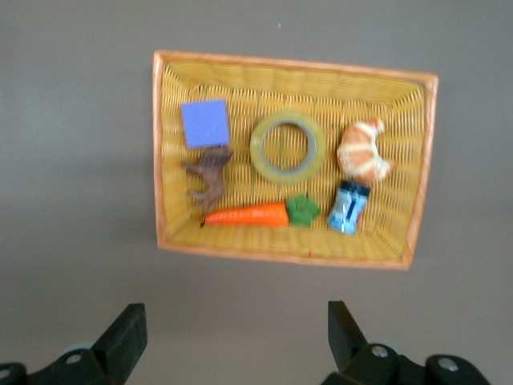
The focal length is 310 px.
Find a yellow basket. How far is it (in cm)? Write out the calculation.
Location: (335, 94)
Edges: (154, 150), (428, 173)
Apparent size = √((428 − 154)² + (173 − 150)²) = 275 px
Real size ≈ 39.3 cm
Depth = focal length × real size / apparent size = 310 × 39.3 / 275 = 44.3 cm
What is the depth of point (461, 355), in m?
0.568
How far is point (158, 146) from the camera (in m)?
0.436
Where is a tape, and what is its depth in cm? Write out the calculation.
Location: (303, 172)
Edges: (250, 146), (325, 146)
Apparent size = 325 − 250 = 75 px
Real size ≈ 11.0 cm
Depth = focal length × real size / apparent size = 310 × 11.0 / 75 = 45.5 cm
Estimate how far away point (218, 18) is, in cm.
46.6
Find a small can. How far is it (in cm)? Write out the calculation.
Location: (351, 198)
Edges: (339, 231), (357, 183)
Apparent size = √((357 − 339)² + (231 − 183)²) = 51 px
Real size ≈ 7.9 cm
Depth = focal length × real size / apparent size = 310 × 7.9 / 51 = 48.0 cm
